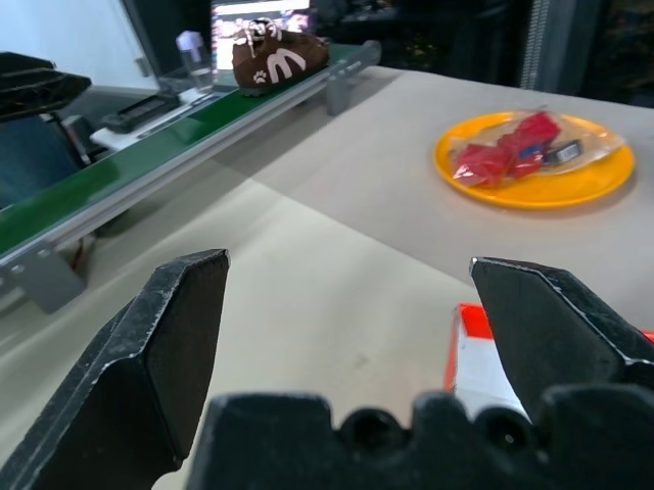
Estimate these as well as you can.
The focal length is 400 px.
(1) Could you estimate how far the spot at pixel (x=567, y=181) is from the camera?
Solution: approx. 15.7 in
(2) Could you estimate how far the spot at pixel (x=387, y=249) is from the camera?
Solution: approx. 14.9 in
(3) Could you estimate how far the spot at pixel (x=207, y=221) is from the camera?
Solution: approx. 18.4 in
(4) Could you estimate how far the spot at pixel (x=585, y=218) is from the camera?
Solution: approx. 14.2 in
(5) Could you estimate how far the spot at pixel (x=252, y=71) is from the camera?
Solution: approx. 20.2 in
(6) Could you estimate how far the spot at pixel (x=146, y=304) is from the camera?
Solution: approx. 2.6 in
